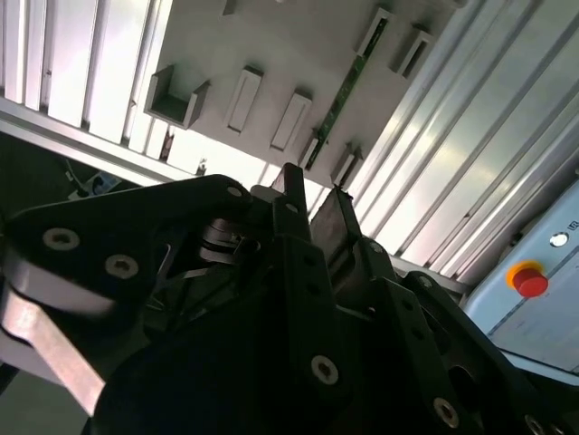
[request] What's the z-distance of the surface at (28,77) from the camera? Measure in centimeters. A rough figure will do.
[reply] 33cm
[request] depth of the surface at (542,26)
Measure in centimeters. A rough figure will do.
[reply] 29cm
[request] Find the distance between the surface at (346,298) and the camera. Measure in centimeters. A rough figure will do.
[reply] 11cm
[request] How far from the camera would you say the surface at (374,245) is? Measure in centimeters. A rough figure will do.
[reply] 12cm
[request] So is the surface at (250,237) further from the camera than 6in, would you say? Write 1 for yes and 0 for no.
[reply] 0
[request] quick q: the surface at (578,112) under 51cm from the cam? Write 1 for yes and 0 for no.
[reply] 1
